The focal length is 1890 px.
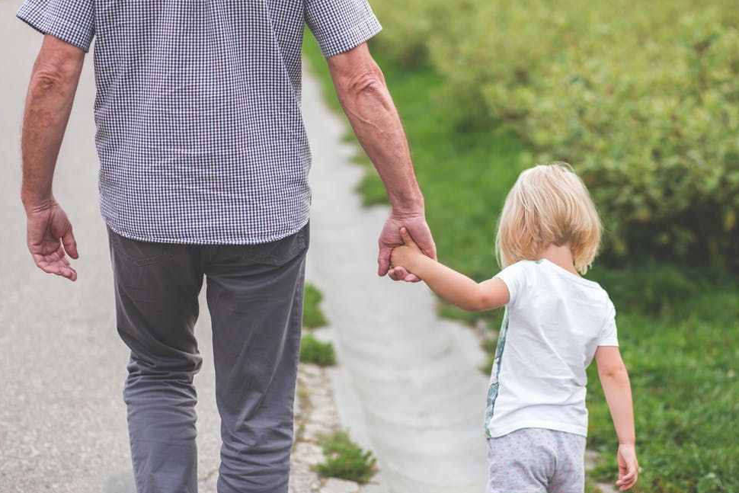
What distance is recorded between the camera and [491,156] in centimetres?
1663

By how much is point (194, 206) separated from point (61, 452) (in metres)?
2.81

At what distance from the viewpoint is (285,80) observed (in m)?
4.82

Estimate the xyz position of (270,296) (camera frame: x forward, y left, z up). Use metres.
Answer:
(5.01, 0.26, -0.13)

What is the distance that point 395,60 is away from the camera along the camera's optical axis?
1093 inches

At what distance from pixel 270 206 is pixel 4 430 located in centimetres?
307

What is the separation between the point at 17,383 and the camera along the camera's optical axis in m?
8.47

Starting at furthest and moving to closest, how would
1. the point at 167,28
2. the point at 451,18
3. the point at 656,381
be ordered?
the point at 451,18
the point at 656,381
the point at 167,28

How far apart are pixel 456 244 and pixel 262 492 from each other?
303 inches

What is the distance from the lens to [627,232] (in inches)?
467

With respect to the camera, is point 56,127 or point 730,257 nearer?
point 56,127

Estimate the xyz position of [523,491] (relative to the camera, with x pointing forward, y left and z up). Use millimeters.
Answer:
(5089, -416, -662)

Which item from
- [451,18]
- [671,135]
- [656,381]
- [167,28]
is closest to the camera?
[167,28]

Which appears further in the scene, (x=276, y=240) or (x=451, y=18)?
(x=451, y=18)

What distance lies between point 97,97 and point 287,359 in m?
0.92

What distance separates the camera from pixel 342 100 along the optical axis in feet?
16.3

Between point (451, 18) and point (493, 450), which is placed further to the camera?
point (451, 18)

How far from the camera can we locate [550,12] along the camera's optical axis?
18843 millimetres

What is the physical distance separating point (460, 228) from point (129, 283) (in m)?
8.38

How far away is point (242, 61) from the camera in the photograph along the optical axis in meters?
4.70

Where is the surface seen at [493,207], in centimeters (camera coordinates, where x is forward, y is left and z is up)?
(1400, -92, 29)

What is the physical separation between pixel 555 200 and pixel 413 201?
1.34 feet

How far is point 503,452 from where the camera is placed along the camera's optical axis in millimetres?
5121
